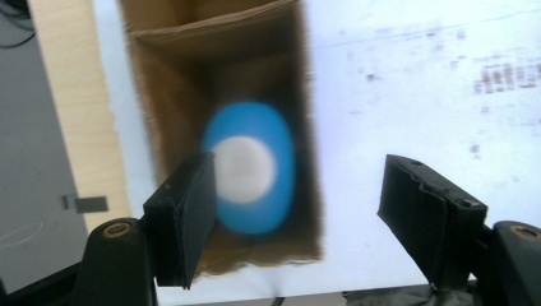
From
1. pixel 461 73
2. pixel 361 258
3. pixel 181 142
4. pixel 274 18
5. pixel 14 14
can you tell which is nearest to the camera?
pixel 274 18

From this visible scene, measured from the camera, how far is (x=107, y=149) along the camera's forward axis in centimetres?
35.5

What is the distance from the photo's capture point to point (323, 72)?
30.9cm

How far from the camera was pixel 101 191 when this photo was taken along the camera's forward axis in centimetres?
36.7

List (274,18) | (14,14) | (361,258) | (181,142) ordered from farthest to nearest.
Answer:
(14,14), (361,258), (181,142), (274,18)

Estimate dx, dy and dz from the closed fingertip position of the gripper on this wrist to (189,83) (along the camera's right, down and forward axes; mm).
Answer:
(-81, -68, 128)

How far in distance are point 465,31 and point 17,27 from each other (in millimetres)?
1415

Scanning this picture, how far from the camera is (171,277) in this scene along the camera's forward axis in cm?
7.3

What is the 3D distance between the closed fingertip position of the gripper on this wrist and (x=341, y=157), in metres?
0.22

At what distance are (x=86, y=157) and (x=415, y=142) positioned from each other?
0.41 meters

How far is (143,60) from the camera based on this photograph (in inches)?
6.45

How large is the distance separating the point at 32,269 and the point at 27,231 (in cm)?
17.6

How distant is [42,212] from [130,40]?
135.0cm

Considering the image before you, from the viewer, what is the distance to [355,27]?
300mm

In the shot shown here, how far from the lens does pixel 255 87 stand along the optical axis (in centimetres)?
31.6

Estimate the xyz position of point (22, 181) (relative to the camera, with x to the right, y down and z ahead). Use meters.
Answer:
(-1.021, 0.117, 1.129)

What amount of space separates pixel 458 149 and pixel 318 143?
0.16m

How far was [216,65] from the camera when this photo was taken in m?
0.30

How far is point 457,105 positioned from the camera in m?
0.31

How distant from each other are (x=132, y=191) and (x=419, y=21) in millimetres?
394

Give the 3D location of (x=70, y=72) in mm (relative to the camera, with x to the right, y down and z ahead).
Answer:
(-249, -101, 342)

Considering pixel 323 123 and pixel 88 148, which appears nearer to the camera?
pixel 323 123

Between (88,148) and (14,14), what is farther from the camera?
(14,14)

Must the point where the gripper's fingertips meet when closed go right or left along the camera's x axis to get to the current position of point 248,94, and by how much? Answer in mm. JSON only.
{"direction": "left", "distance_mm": 35}

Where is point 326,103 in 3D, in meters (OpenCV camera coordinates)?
(0.063, -0.056, 0.314)

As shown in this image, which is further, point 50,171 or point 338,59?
point 50,171

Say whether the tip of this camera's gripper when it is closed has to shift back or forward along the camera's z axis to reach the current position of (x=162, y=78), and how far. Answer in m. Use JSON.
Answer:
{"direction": "forward", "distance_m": 0.075}
